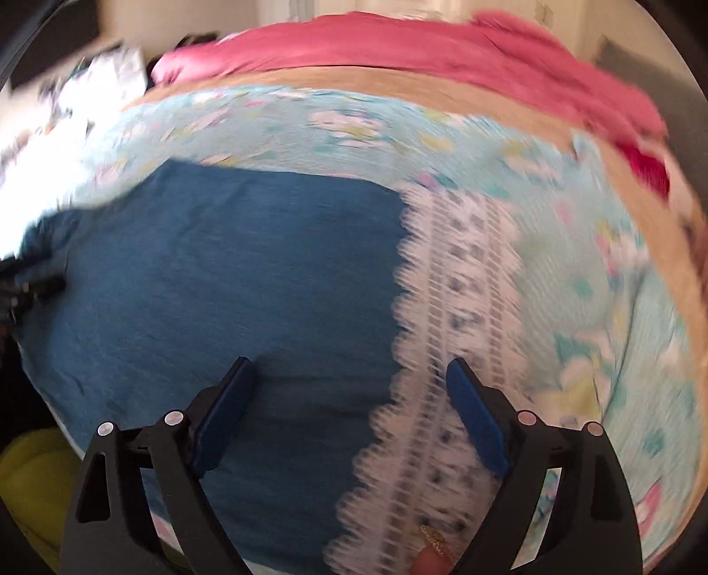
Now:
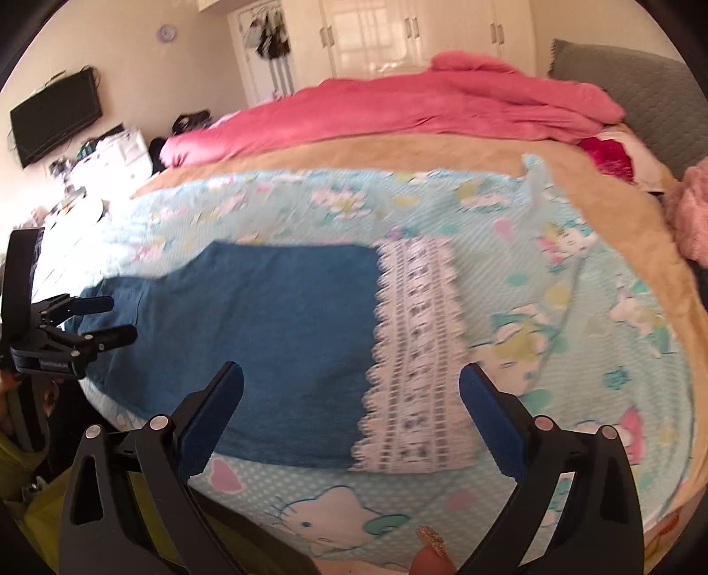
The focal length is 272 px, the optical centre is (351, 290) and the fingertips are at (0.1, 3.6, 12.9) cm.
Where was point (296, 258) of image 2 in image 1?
[277, 191]
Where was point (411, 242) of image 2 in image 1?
[454, 194]
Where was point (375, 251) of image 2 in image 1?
[398, 196]
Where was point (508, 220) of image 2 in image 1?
[566, 202]
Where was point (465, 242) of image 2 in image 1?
[520, 215]
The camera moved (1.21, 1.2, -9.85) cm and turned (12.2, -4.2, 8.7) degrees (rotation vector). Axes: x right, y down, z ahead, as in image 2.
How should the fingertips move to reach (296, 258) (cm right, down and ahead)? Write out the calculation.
In image 1: (277, 191)
Lens distortion: small
Corrected for the turn = (277, 191) rotated by (-12.2, 4.2, -8.7) degrees = (292, 264)
Shift in y = 264 - 258 = 6 px, too small to triangulate
Depth ≈ 28.6 cm
Right of the camera ≈ -5.9 cm
Down from the camera ≈ -3.5 cm
From the fingertips = (right, down, depth) - fingertips = (-5.9, -3.5, 28.6) - (0.1, 3.6, 12.9) = (-6.0, -7.1, 15.7) cm
Would closing now pinch that exact spot? no
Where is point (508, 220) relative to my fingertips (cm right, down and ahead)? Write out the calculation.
In image 1: (566, 202)
Lens distortion: too large to triangulate
Depth ≈ 27.4 cm
Right of the camera ≈ 18.5 cm
Down from the camera ≈ -8.4 cm
From the fingertips = (right, down, depth) - fingertips = (18.5, -8.4, 27.4) - (0.1, 3.6, 12.9) = (18.4, -12.0, 14.5) cm
Would closing now pinch that exact spot? no
